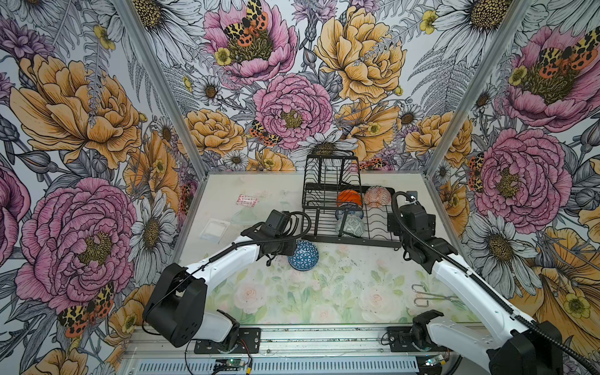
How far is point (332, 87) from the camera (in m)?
0.94
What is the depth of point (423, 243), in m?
0.54
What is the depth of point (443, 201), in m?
1.17
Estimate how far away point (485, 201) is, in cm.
89.6
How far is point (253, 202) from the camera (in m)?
1.12
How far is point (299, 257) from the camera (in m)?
0.91
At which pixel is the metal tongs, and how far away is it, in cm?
(412, 285), 86.8 cm
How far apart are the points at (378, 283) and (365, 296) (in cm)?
7.3
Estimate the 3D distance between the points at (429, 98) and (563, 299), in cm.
77.8
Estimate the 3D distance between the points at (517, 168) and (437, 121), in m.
0.40
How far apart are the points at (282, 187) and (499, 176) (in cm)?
89.2
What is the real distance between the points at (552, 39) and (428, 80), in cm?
33.6
